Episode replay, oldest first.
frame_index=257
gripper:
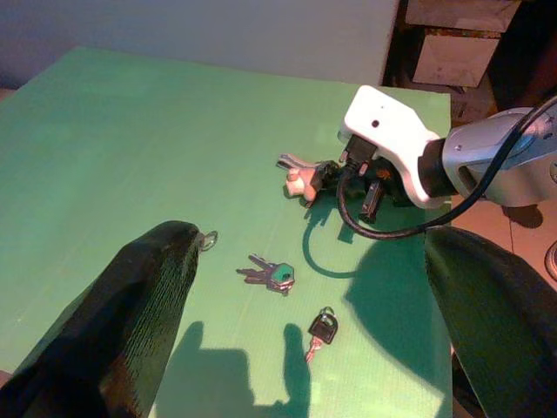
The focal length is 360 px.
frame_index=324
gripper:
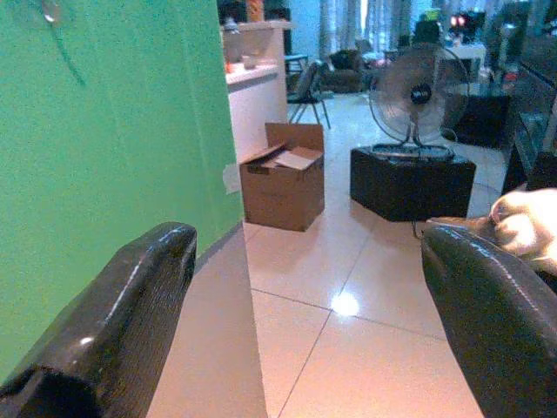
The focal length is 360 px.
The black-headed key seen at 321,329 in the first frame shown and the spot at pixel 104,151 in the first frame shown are 321 mm apart.
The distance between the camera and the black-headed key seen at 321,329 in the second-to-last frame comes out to 289 mm.
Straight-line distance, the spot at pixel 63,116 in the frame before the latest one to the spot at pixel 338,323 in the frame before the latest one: 429 mm.
